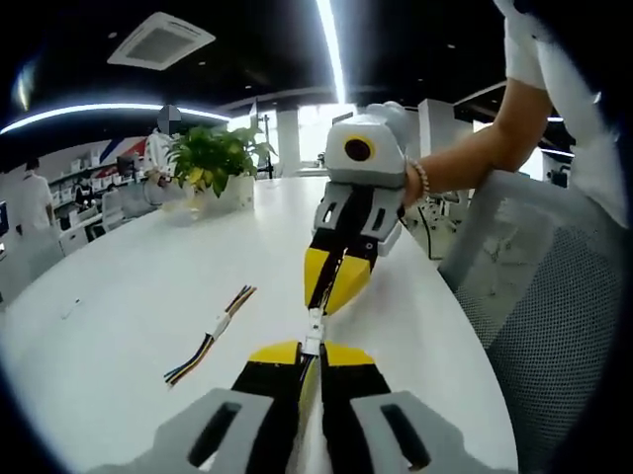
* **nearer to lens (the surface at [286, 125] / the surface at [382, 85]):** the surface at [382, 85]
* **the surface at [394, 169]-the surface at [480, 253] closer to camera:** the surface at [394, 169]
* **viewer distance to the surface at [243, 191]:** 0.65 m
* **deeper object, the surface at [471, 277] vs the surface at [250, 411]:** the surface at [471, 277]
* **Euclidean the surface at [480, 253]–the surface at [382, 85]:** 4.76 m
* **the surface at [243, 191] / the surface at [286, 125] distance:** 4.72 m
